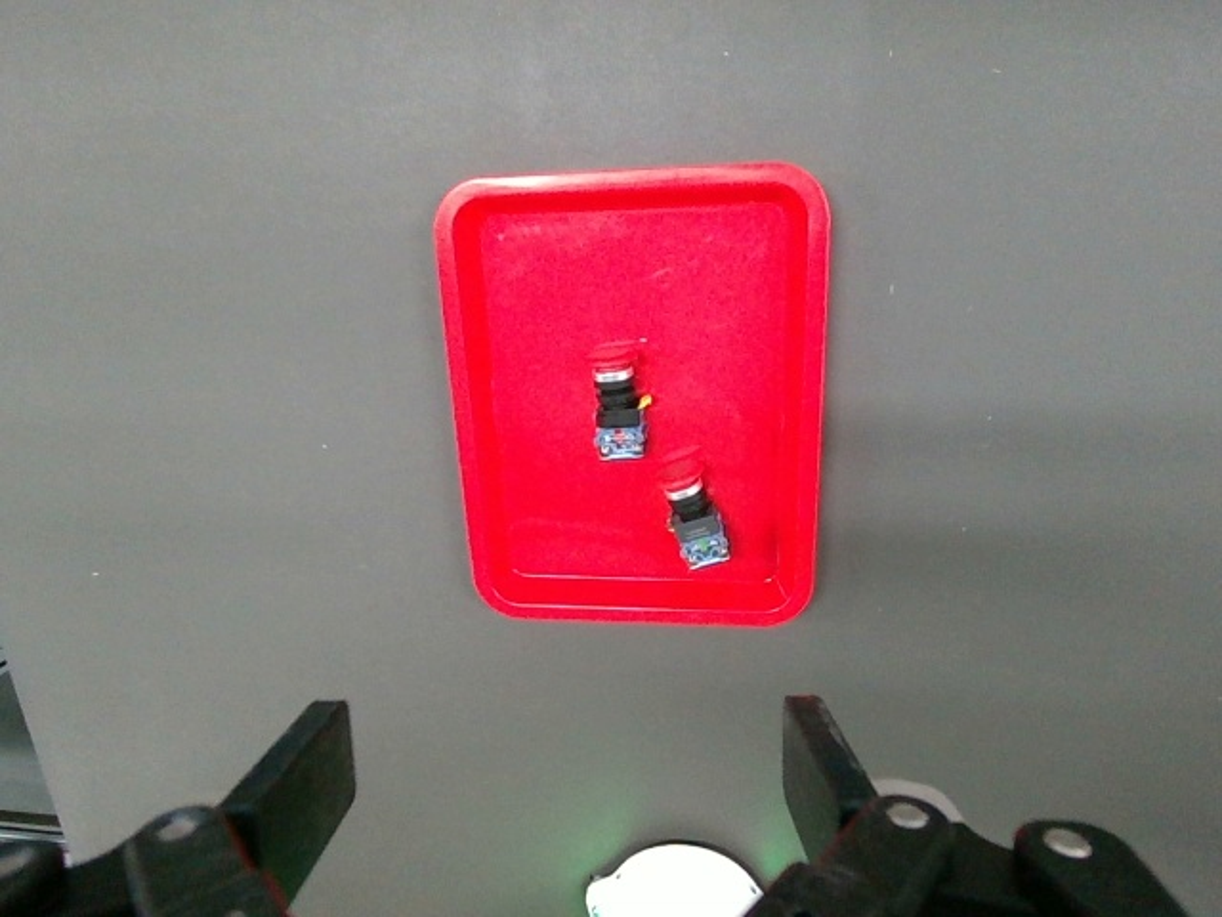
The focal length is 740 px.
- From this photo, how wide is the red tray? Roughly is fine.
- 26 centimeters
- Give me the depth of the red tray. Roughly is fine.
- 52 centimeters
